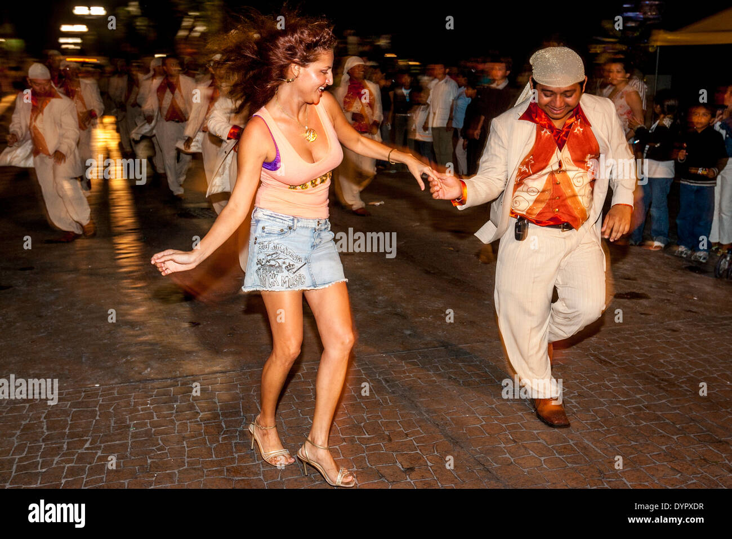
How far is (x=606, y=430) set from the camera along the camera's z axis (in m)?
4.13

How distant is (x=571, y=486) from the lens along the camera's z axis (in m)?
3.54

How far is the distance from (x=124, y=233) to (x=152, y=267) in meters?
1.75

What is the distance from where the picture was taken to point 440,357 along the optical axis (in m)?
5.29

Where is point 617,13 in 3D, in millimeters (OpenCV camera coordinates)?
(7333, -7431, 21234)

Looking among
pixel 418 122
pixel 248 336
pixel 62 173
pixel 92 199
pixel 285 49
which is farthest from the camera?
pixel 418 122

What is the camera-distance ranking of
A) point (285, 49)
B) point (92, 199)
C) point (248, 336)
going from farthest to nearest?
1. point (92, 199)
2. point (248, 336)
3. point (285, 49)

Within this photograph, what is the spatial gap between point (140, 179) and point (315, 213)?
11.2 meters

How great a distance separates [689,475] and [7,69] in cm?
3264

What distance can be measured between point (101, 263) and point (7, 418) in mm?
3799

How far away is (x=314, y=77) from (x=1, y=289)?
504 centimetres

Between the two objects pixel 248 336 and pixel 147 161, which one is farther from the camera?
pixel 147 161

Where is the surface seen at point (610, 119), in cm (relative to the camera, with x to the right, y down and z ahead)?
(136, -83, 405)

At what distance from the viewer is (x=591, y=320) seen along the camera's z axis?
13.8 ft

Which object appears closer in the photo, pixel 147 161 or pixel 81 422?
pixel 81 422

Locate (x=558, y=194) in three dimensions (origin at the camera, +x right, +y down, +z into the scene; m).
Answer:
(1.06, -0.41, 4.03)

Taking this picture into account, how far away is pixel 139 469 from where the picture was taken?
3.70m

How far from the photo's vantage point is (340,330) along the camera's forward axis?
3422mm

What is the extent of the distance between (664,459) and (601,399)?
0.78m

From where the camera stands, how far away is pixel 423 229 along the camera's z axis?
9.48 metres

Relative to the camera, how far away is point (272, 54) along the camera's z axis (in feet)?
10.8

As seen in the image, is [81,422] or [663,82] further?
[663,82]
